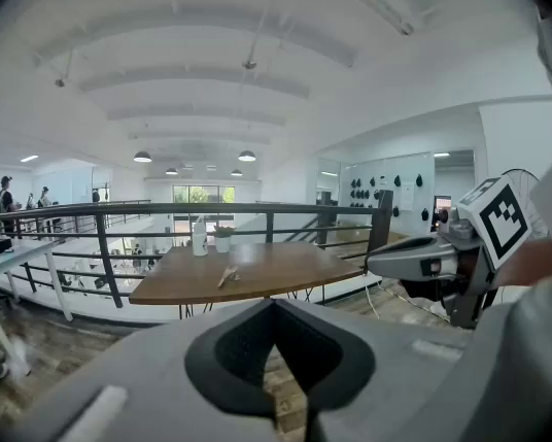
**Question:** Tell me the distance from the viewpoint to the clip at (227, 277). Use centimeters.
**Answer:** 57.9 centimeters.

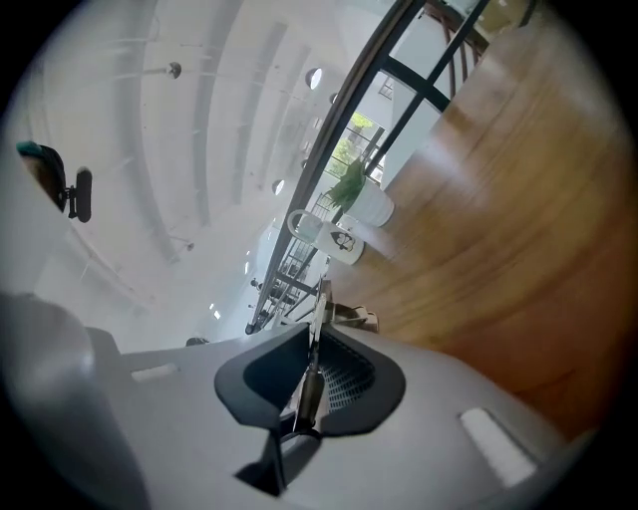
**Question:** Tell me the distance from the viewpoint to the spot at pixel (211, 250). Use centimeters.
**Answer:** 375.2 centimeters.

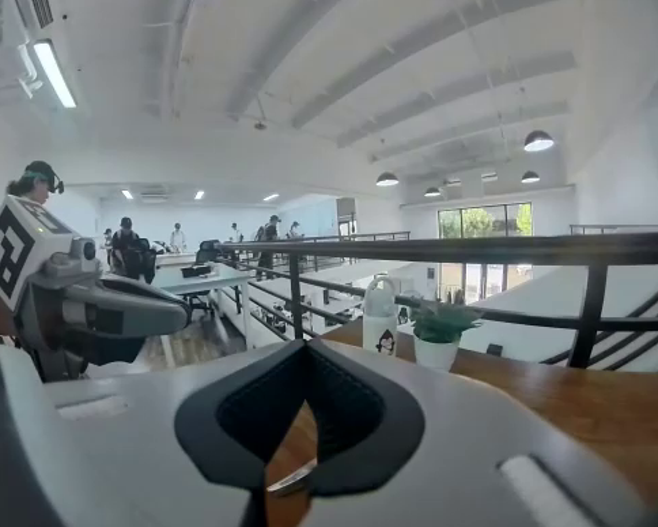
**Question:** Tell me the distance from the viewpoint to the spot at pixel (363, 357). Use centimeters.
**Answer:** 9.2 centimeters.

